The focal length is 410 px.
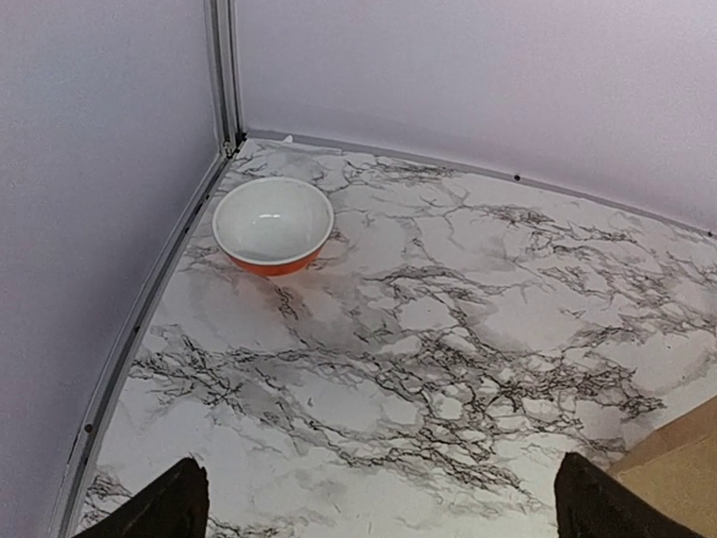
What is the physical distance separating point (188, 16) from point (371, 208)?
32.7cm

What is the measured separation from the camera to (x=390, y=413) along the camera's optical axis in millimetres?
338

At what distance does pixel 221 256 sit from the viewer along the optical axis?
0.43 metres

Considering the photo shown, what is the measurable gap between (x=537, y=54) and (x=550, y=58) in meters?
0.02

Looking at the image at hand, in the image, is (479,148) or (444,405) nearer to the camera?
(444,405)

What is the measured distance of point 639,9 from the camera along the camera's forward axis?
35.2cm

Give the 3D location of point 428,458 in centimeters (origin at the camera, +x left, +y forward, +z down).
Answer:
(-5.7, 31.5, 15.7)

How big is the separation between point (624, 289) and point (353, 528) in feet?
1.37

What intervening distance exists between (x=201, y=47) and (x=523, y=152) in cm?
46.8

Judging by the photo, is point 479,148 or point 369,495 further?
point 479,148

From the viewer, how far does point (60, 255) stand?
0.29 meters

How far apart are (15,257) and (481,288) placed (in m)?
0.44

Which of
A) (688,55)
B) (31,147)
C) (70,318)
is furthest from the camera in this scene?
(688,55)

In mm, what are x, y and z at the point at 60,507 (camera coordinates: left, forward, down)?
(289, 281, 228)

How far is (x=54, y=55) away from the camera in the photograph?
231mm

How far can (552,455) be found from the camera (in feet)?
1.04

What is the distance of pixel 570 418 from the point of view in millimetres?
340

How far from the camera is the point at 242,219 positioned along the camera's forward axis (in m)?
0.42

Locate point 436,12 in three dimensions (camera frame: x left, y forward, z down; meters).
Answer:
(-0.091, 0.424, -0.307)

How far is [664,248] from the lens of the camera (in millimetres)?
504

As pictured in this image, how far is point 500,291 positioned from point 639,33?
0.38 m

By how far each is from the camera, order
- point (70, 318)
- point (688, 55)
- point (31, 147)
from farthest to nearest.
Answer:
1. point (688, 55)
2. point (70, 318)
3. point (31, 147)
